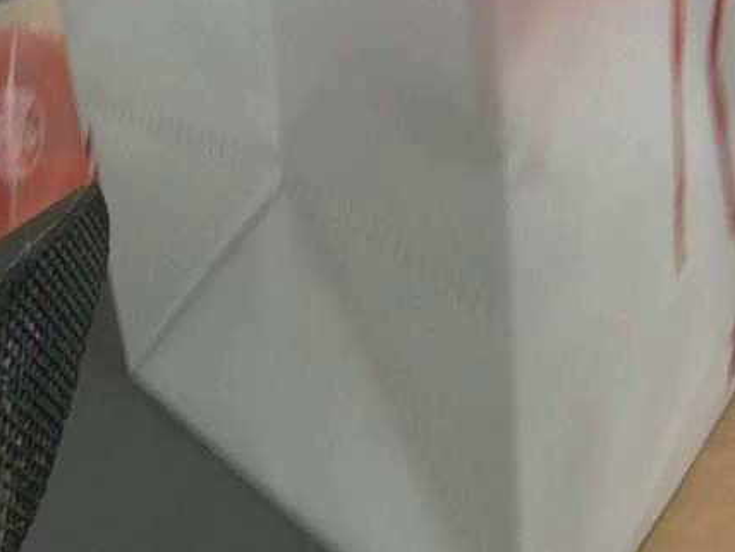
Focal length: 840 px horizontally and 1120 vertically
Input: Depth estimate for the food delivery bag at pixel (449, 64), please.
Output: The depth is 155 millimeters.
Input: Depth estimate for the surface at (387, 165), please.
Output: The depth is 176 millimeters.
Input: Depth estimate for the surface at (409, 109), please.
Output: The depth is 166 millimeters.
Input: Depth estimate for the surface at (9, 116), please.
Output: The depth is 429 millimeters.
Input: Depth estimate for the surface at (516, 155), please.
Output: The depth is 154 millimeters.
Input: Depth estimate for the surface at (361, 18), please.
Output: The depth is 168 millimeters.
